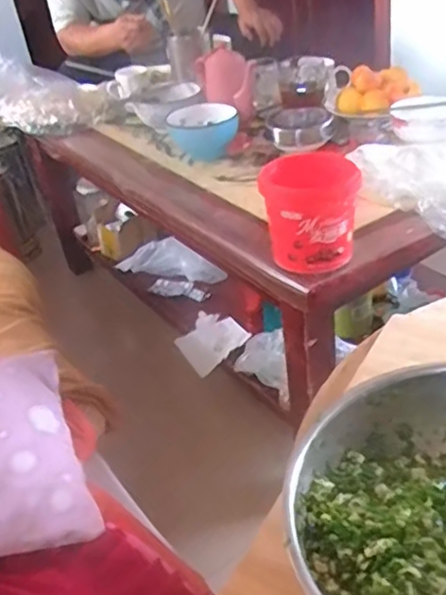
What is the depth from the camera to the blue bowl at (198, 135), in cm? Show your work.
Edges: (166, 128), (238, 128)
Actual size parallel to the image plane ~ 14.4 cm
Apparent size = 238 - 166 = 72 px
Focal length ~ 630 px
Distance from the camera = focal length * actual size / apparent size = 630 * 14.4 / 72 = 126.0 cm
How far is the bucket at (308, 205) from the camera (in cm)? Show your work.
Edges: (308, 152), (308, 274)
Actual size parallel to the image plane ~ 17.0 cm
Apparent size = 274 - 152 = 122 px
Distance from the camera = focal length * actual size / apparent size = 630 * 17.0 / 122 = 87.8 cm
